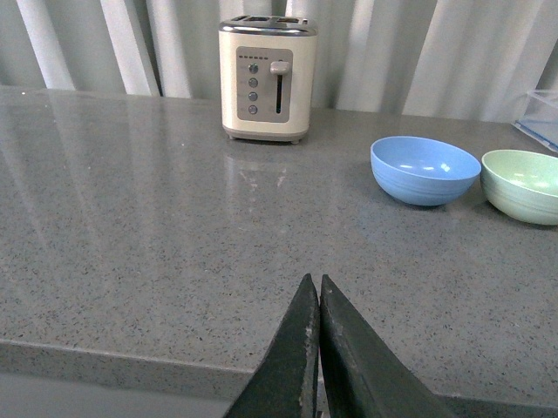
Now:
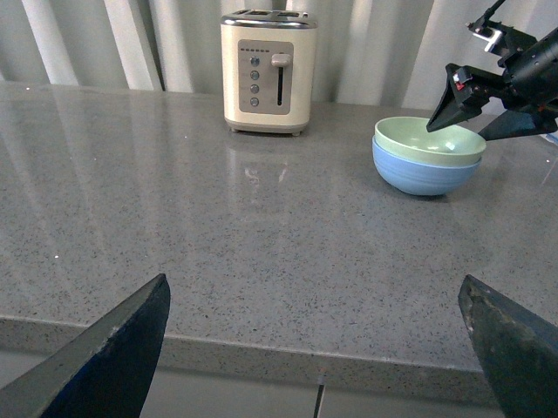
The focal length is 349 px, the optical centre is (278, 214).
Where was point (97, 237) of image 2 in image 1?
[88, 251]
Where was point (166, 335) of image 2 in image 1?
[159, 360]
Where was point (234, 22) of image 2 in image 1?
[232, 28]
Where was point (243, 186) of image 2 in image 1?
[241, 197]
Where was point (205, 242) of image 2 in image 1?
[200, 257]
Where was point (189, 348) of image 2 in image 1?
[182, 373]
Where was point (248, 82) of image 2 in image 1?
[247, 89]
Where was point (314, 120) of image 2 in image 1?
[313, 127]
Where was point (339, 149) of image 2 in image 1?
[339, 158]
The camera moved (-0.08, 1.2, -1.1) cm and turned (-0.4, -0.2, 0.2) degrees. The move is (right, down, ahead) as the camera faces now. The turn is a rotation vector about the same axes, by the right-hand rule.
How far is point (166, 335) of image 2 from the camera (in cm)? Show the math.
Match in image 1: (159, 360)
Lens distortion: small
Corrected for the turn = (159, 360) rotated by (0.4, 0.2, -0.2) degrees = (161, 357)
Parallax in y = 357 - 335 = 22 px
Pixels from centre = 357 - 214 = 143 px
Depth = (focal length * move down - pixels from centre * move ahead) / parallax = (349 * 1.2 - 143 * (-1.1)) / 22 = (418.8 - (-157.3)) / 22 = 576.1 / 22 = 26.2 cm
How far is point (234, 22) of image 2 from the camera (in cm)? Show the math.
Match in image 1: (232, 28)
Lens distortion: small
Corrected for the turn = (232, 28) rotated by (0.4, 0.2, -0.2) degrees = (232, 25)
Parallax in y = 25 - 22 = 3 px, too small to triangulate
Estimated depth: about 51.9 cm
